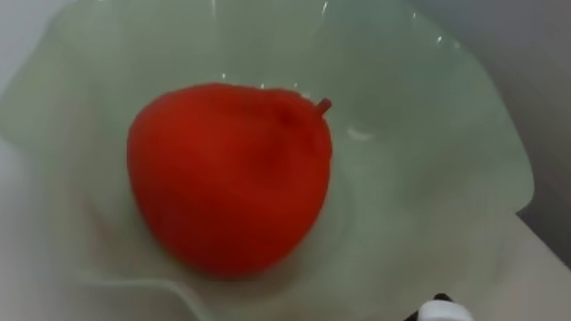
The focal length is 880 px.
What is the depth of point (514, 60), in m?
0.438
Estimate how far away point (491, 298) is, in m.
0.376
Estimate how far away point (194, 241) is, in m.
0.335
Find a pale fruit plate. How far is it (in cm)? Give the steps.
Position in the image: (430, 165)
Opposite edges: (40, 45), (494, 261)
Span in the image = √((494 − 40)² + (261 − 45)²) = 503 px
True span ≈ 20.5 cm
Depth = focal length × true span / span in the image = 880 × 20.5 / 503 = 35.9 cm
